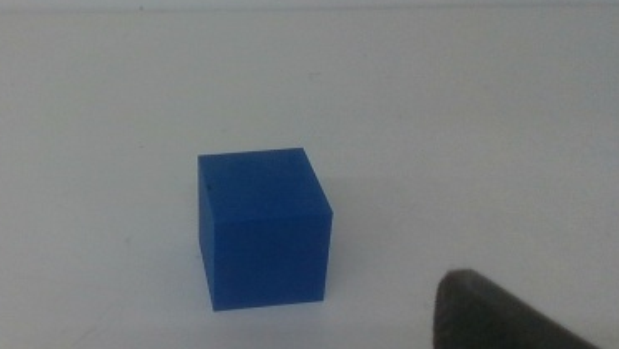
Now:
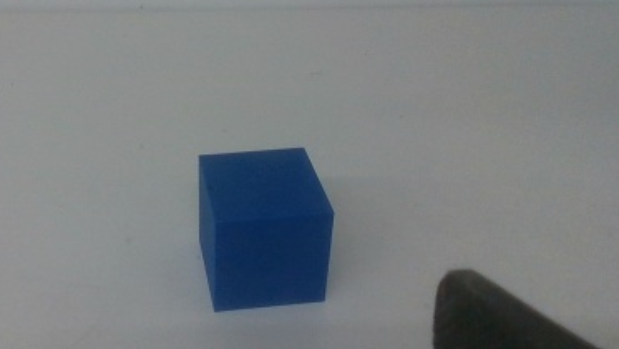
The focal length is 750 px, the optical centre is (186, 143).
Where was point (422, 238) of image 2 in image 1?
[421, 238]
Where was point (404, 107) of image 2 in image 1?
[403, 107]
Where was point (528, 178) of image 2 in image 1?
[527, 179]
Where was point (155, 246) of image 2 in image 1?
[154, 247]
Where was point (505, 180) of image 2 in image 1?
[504, 180]
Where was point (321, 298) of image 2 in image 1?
[319, 298]
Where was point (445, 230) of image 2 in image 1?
[444, 230]
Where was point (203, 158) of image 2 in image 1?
[202, 159]
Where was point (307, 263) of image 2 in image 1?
[306, 263]
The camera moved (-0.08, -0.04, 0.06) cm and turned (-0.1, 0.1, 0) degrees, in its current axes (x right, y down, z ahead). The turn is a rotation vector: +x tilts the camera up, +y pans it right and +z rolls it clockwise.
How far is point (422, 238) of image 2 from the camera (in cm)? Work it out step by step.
Match in image 1: (421, 238)
Lens distortion: small
With the camera's turn undone = (421, 238) rotated by (0.1, -0.1, 0) degrees = (420, 237)
Shift in x = 420 - 422 = -2 px, too small to triangulate
Estimated depth ≈ 37.7 cm
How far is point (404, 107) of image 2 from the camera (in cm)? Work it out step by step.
Match in image 1: (403, 107)
Lens distortion: small
With the camera's turn undone = (403, 107) rotated by (0.1, -0.1, 0) degrees = (402, 106)
Shift in x = 402 - 404 = -2 px, too small to triangulate
Estimated depth ≈ 49.2 cm
